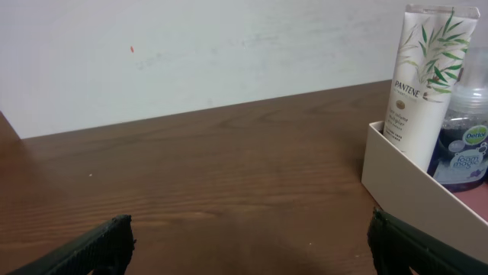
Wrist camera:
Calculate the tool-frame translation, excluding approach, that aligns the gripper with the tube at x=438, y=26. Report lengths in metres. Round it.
right: 0.16 and up: 0.07

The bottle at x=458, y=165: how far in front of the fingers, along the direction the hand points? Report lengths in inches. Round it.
6

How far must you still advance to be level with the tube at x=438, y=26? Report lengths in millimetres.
148

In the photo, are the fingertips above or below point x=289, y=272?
above

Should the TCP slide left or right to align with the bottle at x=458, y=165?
right

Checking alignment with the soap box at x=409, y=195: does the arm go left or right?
right

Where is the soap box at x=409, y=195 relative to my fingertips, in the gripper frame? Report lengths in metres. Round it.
right: 0.16, down: 0.08 and forward: 0.12

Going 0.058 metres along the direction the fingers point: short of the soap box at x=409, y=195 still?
yes

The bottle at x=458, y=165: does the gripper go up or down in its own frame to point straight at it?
down

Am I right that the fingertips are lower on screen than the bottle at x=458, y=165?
yes

